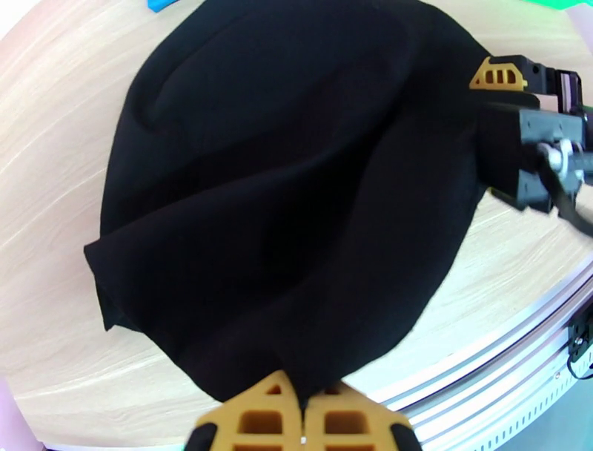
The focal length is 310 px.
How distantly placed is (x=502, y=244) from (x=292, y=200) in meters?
0.20

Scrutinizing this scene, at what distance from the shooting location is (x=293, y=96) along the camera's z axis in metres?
0.24

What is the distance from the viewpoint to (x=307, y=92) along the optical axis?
235 mm

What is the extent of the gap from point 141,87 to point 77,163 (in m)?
0.10

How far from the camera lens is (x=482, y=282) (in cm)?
24.5

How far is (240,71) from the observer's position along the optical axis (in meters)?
0.23

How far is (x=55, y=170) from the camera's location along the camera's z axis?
238 millimetres

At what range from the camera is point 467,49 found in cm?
22.8

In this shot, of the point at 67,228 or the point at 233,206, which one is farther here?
the point at 67,228

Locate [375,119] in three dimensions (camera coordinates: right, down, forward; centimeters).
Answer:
(5.7, -8.5, 22.1)

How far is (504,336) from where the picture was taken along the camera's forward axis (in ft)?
0.81

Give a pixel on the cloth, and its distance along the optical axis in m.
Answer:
[296,192], 0.221 m

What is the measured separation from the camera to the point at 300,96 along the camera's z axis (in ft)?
0.77

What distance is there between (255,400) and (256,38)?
26.1 centimetres

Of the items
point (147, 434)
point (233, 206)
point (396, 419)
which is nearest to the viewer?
point (396, 419)

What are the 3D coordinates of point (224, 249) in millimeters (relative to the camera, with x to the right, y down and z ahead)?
(-55, 13, 219)

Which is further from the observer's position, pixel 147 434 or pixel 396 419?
pixel 147 434

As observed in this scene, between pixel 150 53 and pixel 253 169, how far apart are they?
172 mm
